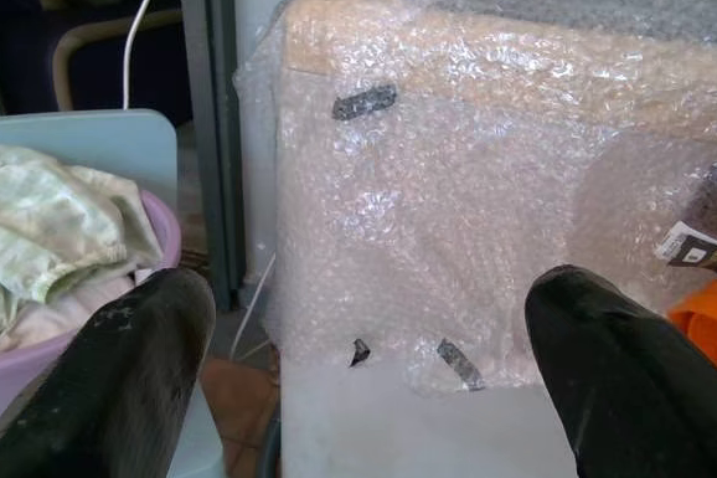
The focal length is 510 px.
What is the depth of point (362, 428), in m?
0.623
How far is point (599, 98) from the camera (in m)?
0.328
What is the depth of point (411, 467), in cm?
63.7
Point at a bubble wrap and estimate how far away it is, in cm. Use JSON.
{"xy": [551, 132], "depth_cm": 34.5}
